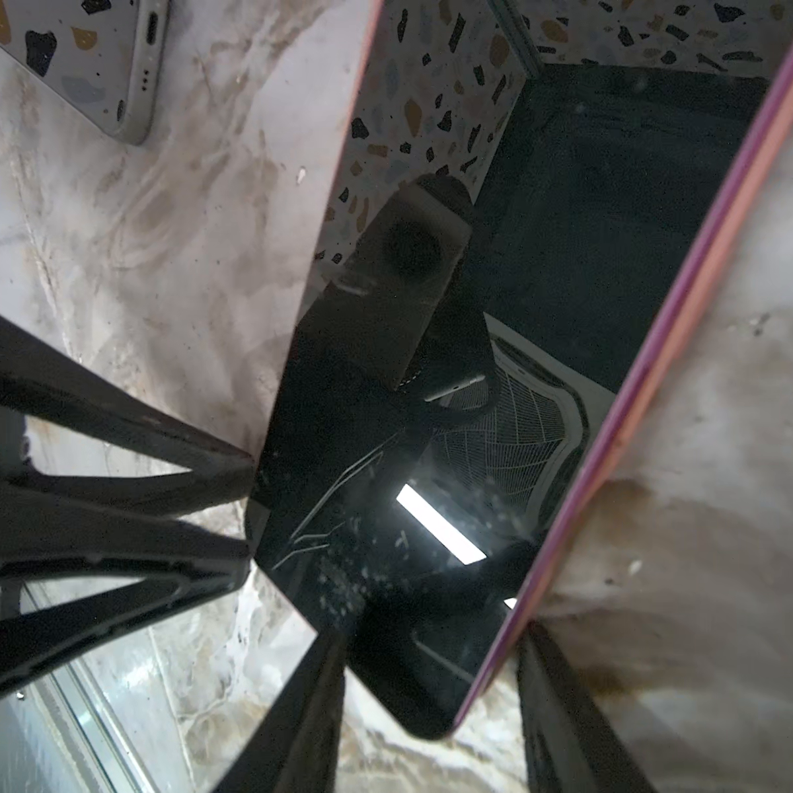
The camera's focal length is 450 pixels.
Query: Question for the scene: gripper goes 0.1m ahead in its facing direction — is the phone seen at (90, 45) still beyond it? Return a boolean.
Result: true
Query: Relative to the TCP, is the phone seen at (90, 45) off to the right? Return a boolean.
Result: false
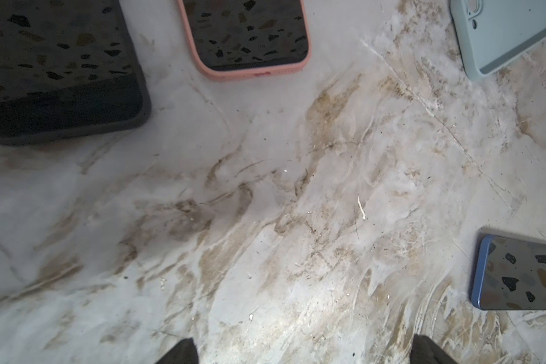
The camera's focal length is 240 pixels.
Query: Question for the scene: gripper goes 0.22m ahead in its facing direction — is the phone case seen at (220, 76) still beyond it? Return a boolean.
Result: false
Query: Relative to the TCP, is the phone case seen at (220, 76) off to the right? Return a boolean.
Result: false
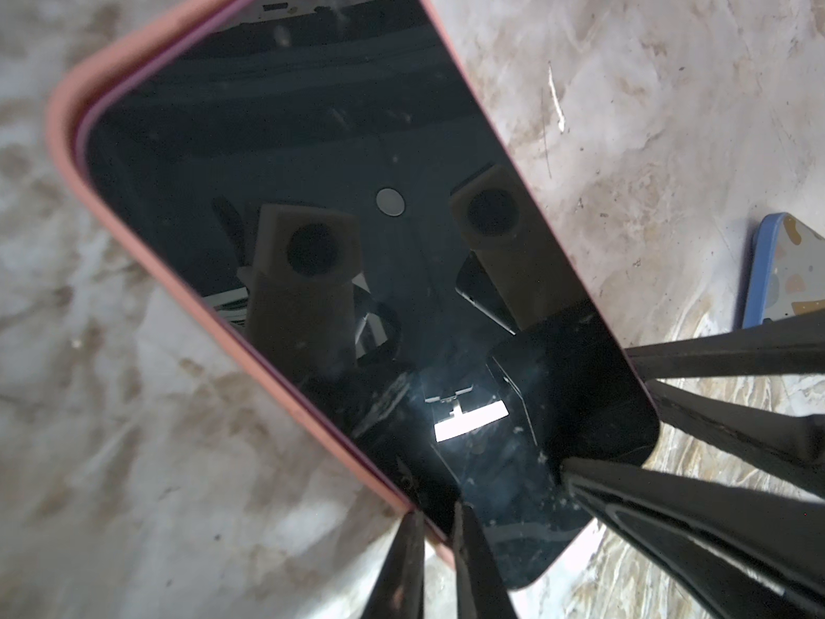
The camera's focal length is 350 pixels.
Query: Relative to the TCP, is the phone seen at (274, 142) off to the right? Return a boolean.
Result: false
